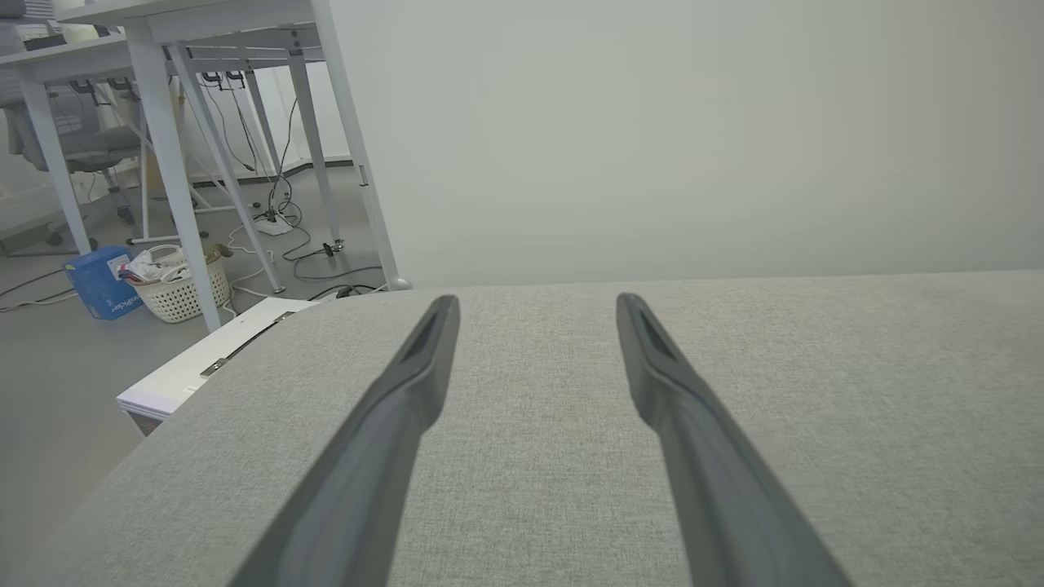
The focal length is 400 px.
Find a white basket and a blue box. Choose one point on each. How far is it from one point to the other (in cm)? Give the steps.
White basket: at (168, 296), depth ≈ 116.0 cm
Blue box: at (110, 298), depth ≈ 125.4 cm
Gap across the image ≈ 29.9 cm
Depth gap = 125.4 - 116.0 = 9.4 cm
Straight-line distance = √(gap across the image² + depth gap²) = √(29.9² + 9.4²) = 31.3 cm
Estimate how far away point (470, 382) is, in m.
0.307
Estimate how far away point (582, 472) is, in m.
0.232
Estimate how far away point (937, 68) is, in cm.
47.2
